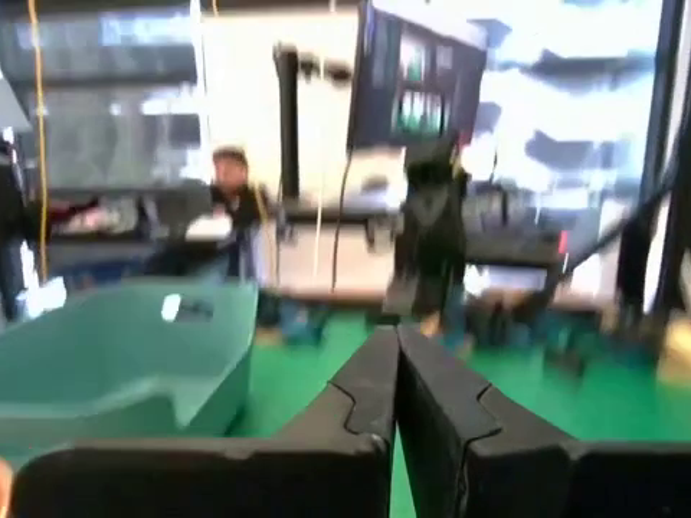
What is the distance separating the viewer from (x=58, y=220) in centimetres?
237.9

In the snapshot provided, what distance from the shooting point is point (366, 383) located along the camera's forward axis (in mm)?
71

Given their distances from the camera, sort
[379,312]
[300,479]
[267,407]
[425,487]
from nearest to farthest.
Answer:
[300,479]
[425,487]
[267,407]
[379,312]

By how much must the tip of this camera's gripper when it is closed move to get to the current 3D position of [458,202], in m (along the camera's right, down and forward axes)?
(0.126, -0.090, 0.460)

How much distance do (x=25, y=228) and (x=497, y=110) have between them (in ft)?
8.89

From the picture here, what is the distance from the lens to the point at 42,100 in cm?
313.9

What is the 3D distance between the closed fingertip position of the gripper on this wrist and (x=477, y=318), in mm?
579

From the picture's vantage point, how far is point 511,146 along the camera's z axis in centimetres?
302.0

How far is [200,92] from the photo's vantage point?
303.6cm

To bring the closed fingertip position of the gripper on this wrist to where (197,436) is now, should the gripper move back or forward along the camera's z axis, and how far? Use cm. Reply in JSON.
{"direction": "forward", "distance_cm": 25.0}

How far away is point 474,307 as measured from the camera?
681 mm

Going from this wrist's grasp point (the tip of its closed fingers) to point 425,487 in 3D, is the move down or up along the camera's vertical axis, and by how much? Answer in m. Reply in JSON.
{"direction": "down", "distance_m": 0.021}

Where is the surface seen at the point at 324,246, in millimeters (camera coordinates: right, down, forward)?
(-52, -31, 1183)

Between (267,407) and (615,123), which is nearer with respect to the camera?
(267,407)

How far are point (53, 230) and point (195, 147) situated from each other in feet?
3.77

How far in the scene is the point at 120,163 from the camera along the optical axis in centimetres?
319.1

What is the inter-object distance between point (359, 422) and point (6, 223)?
8.505 feet

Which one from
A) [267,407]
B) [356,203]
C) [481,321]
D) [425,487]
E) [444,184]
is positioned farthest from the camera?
[356,203]

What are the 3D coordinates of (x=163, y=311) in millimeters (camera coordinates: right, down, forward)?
(-208, 60, 536)

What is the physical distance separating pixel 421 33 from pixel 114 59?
259.6 cm

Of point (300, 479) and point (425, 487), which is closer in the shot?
point (300, 479)

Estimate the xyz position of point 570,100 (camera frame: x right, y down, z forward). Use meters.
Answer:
(1.427, -1.008, 2.914)

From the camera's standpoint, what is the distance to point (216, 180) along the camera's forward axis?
285.8 centimetres

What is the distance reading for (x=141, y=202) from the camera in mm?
2552

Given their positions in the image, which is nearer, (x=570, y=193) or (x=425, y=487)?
(x=425, y=487)

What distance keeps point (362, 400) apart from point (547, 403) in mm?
496

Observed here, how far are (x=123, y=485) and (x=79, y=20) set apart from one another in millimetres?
3748
